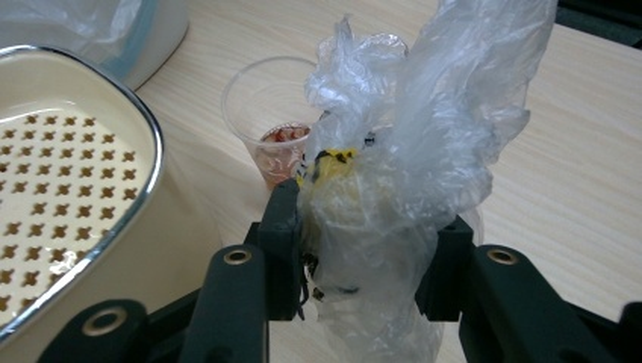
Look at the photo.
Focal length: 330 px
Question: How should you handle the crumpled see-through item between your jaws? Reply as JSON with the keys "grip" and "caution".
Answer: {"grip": "gentle but firm", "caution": "move slowly so the thin plastic doesn't tear, slip or snag on things nearby"}

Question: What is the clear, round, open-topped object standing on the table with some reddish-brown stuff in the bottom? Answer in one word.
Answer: Cup

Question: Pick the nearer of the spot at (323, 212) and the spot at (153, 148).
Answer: spot at (323, 212)

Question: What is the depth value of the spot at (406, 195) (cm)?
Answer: 7.6

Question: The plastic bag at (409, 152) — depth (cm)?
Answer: 8.3

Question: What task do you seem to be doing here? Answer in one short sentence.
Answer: I seem to be picking up a crumpled plastic bag from a table, perhaps to clear it away.

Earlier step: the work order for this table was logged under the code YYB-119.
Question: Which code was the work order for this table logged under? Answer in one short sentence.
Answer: The work order was logged under the code YYB-119.

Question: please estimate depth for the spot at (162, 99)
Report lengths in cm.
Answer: 32.4

